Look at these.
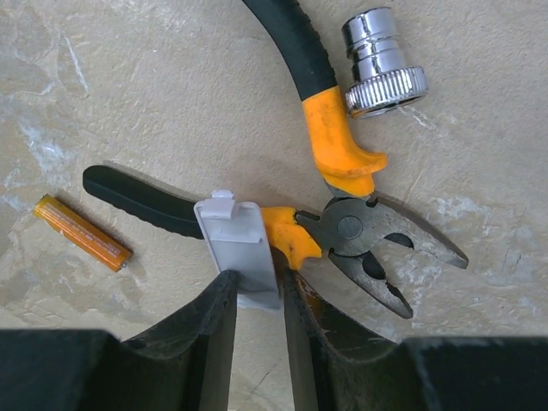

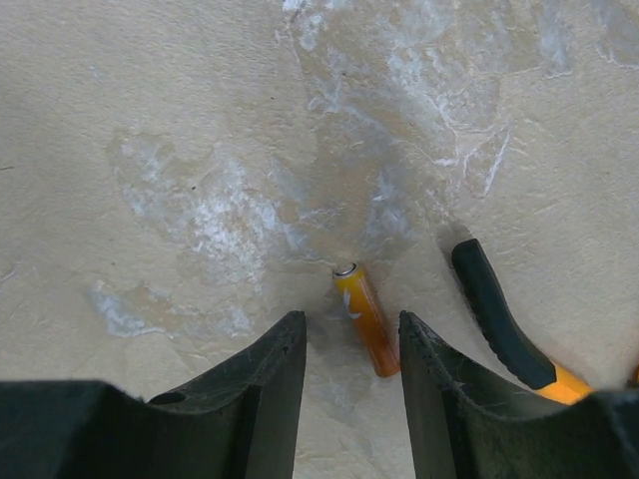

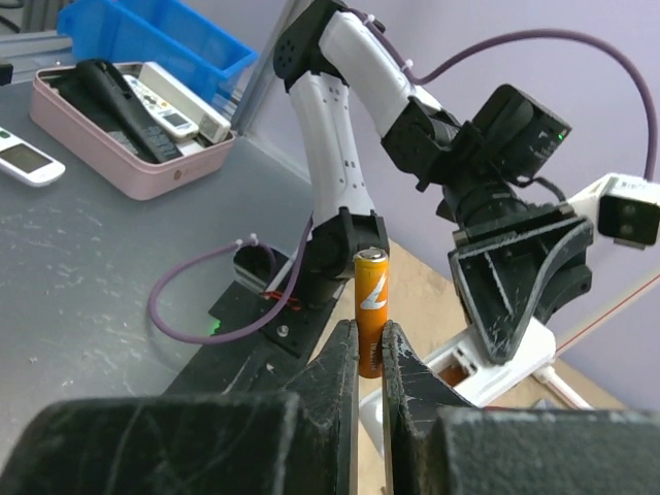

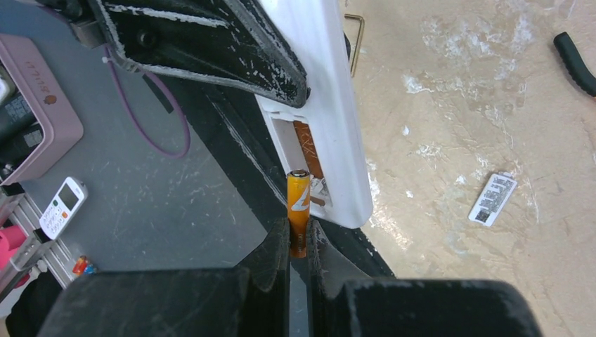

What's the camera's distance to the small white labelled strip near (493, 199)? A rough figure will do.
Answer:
31 cm.
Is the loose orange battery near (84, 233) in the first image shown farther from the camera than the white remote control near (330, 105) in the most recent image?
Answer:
Yes.
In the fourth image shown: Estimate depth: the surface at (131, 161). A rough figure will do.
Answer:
47 cm.
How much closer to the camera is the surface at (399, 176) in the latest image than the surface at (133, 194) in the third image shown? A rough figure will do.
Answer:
23 cm.
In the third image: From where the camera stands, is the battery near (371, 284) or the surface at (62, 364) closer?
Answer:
The battery near (371, 284).
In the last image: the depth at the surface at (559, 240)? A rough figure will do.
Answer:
30 cm.
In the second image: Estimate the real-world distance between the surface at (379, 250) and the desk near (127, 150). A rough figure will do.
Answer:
9 cm.
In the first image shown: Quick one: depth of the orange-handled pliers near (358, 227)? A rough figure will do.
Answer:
13 cm.
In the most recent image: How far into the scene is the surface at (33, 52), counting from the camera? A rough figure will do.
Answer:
47 cm.
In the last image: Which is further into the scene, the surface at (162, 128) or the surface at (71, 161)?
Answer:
The surface at (71, 161).
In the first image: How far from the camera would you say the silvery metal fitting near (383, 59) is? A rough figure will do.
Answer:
11 cm.
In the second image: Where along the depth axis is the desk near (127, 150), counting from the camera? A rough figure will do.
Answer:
14 cm.
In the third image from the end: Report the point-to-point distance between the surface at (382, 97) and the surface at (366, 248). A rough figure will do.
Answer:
5 cm.
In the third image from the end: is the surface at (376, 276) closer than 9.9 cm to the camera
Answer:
No.
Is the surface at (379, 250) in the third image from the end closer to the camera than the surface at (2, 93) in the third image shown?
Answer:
Yes.
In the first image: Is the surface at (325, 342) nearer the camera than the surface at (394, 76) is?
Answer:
Yes.
